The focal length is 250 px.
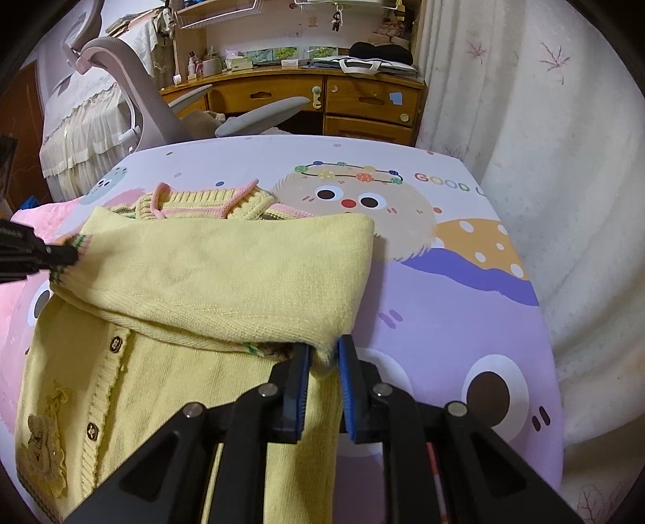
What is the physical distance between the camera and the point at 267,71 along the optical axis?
659 millimetres

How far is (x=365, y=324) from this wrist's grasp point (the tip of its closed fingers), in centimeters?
4.2

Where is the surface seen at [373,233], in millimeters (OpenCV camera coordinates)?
(38, -34, 187)

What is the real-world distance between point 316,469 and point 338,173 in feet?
0.94

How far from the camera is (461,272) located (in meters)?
0.19

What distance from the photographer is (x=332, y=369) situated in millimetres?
127

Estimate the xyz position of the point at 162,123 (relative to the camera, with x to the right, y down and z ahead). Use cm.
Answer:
(-33.1, -31.7, 35.2)

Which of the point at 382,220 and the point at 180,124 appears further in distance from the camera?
the point at 180,124

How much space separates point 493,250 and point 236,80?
1025 mm

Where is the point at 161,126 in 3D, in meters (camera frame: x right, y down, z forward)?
(-0.338, -0.314, 0.357)

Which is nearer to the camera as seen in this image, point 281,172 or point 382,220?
point 382,220

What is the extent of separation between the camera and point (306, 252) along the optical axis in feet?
0.54

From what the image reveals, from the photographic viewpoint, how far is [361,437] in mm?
65

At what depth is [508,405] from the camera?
0.12 meters

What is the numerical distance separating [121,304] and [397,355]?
18.7 centimetres

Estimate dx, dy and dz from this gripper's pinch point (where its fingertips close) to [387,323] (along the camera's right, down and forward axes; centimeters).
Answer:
(4.2, -0.5, 3.3)

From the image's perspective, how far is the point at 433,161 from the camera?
328mm

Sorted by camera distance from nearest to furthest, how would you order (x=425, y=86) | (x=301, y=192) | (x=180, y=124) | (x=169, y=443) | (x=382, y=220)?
(x=169, y=443) → (x=382, y=220) → (x=301, y=192) → (x=180, y=124) → (x=425, y=86)

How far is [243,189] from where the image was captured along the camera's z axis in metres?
0.20

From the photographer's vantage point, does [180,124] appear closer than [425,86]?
Yes

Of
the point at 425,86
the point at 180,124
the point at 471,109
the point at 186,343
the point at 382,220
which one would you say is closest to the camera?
the point at 186,343

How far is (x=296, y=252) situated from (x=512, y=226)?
1.075 feet

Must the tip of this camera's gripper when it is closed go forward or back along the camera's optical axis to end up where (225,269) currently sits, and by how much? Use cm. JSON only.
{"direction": "forward", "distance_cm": 2.6}

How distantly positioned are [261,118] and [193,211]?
32.0 cm

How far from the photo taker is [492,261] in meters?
0.20

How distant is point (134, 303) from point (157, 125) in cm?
46.0

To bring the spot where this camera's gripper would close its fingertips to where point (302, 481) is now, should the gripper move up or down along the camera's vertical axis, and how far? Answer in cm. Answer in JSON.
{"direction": "down", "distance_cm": 6.8}
